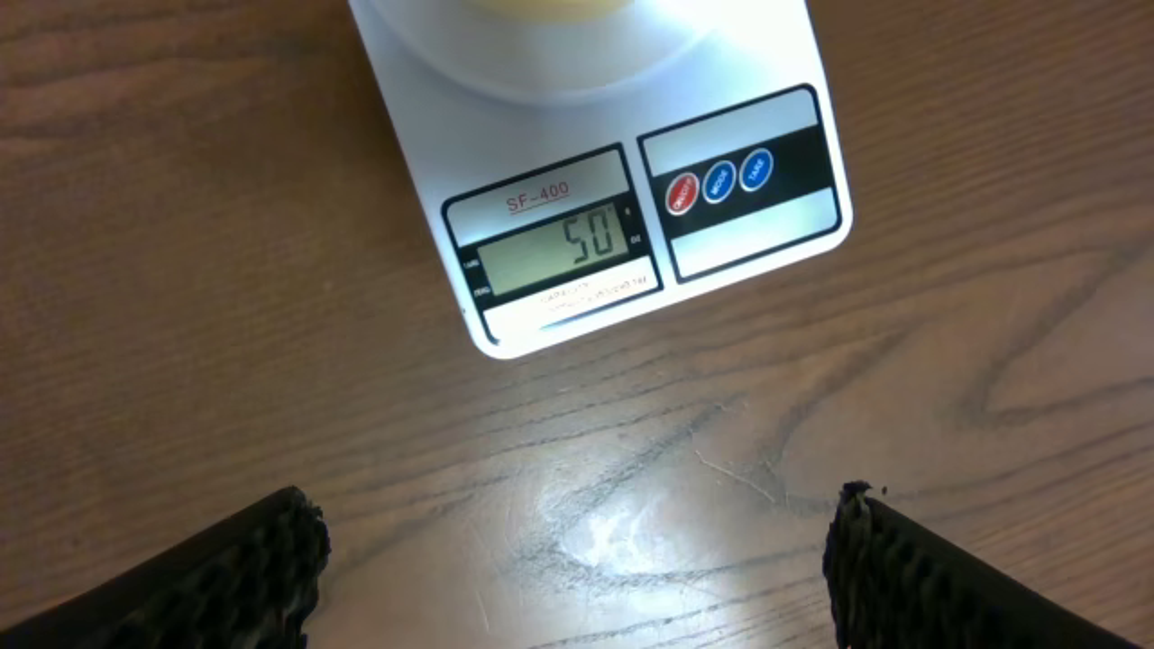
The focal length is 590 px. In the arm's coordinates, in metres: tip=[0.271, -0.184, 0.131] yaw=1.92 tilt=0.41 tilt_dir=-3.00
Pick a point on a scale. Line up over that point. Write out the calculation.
Scale: pixel (619, 136)
Spot straight below the gripper: (547, 389)
Gap right in the picture ≈ 0.023 m
Gap up in the picture ≈ 0.094 m
Picture right, in the arm's axes = (cos(yaw), sin(yaw)) = (cos(1.92), sin(1.92)) = (-0.342, 0.940)
Picture up, in the arm's axes = (-sin(yaw), cos(yaw)) = (-0.940, -0.342)
Move = gap right * picture right + gap up * picture up = 0.023 * (-0.342, 0.940) + 0.094 * (-0.940, -0.342) = (-0.096, -0.011) m
Target = tip + move = (0.271, -0.184) + (-0.096, -0.011) = (0.175, -0.195) m
Length of the move = sqrt((-0.096)^2 + (-0.011)^2) = 0.097 m
Already lined up (within 0.02 m)? 0.097 >= 0.02, so no
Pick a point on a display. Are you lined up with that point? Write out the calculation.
Display: pixel (579, 240)
Spot straight below the gripper: (547, 389)
Gap right in the picture ≈ 0.010 m
Gap up in the picture ≈ 0.058 m
Picture right, in the arm's axes = (cos(yaw), sin(yaw)) = (cos(1.92), sin(1.92)) = (-0.342, 0.940)
Picture up, in the arm's axes = (-sin(yaw), cos(yaw)) = (-0.940, -0.342)
Move = gap right * picture right + gap up * picture up = 0.010 * (-0.342, 0.940) + 0.058 * (-0.940, -0.342) = (-0.058, -0.010) m
Target = tip + move = (0.271, -0.184) + (-0.058, -0.010) = (0.213, -0.194) m
Length of the move = sqrt((-0.058)^2 + (-0.010)^2) = 0.059 m
Lined up (within 0.02 m)? 0.059 >= 0.02, so no
